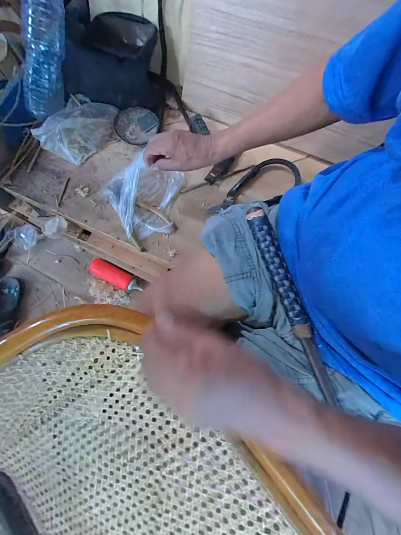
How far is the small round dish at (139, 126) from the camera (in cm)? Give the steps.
Edge pixels: (113, 126), (159, 126)
Actual span ≈ 10.7 cm
Span in pixels = 159 - 113 = 46 px
Focal length ≈ 230 px
Depth = focal length * actual span / span in pixels = 230 * 10.7 / 46 = 53.5 cm
